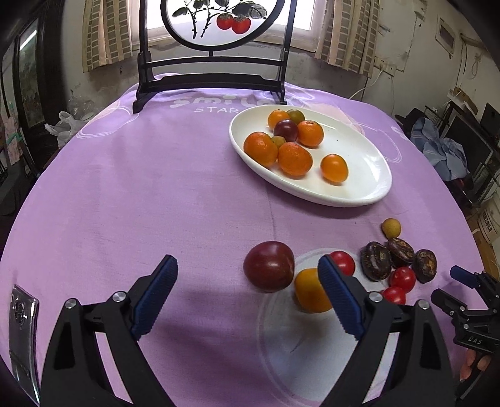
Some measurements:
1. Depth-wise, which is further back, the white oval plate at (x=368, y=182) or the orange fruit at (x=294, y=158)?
white oval plate
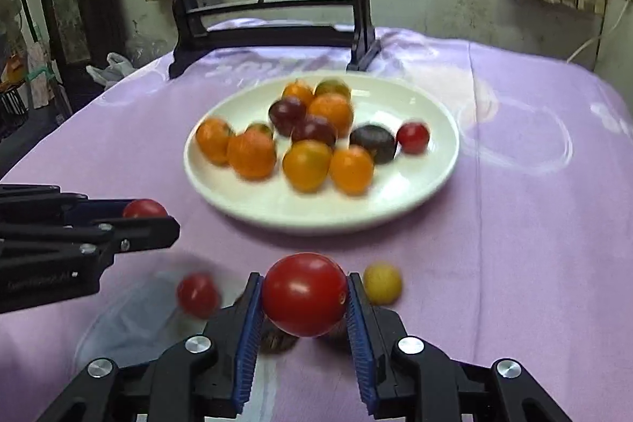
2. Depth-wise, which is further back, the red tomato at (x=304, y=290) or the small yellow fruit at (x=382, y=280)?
small yellow fruit
